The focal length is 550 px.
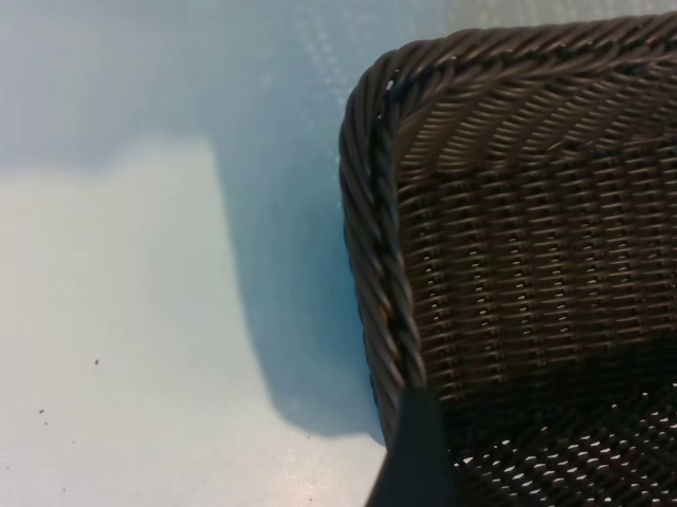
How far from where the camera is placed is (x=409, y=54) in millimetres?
178

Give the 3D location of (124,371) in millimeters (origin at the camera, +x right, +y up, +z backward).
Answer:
(-93, -56, -231)

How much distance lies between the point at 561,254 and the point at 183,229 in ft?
0.607

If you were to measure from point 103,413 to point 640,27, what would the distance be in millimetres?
256

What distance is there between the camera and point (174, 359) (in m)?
0.238

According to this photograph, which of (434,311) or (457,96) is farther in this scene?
(434,311)

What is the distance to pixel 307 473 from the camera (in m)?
0.258

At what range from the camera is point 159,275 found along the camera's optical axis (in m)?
0.236

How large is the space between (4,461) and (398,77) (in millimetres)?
208

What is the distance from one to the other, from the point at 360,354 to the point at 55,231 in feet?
0.476

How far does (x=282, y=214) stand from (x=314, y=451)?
113mm

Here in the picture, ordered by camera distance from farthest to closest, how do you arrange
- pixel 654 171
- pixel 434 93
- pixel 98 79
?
1. pixel 654 171
2. pixel 98 79
3. pixel 434 93

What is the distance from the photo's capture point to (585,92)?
21.7 centimetres

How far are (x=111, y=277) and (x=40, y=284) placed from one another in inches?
1.03

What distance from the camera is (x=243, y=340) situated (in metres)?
0.248

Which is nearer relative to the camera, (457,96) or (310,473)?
(457,96)

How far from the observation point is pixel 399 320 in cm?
17.1

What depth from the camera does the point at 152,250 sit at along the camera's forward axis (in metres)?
0.235

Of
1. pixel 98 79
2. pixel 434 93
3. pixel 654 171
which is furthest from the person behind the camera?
pixel 654 171

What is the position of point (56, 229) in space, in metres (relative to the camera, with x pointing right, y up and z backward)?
(-0.117, 0.004, -0.223)

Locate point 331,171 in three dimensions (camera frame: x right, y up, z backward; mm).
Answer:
(-7, 33, -263)

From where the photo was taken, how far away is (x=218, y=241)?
0.245 meters

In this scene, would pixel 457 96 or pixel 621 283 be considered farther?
pixel 621 283
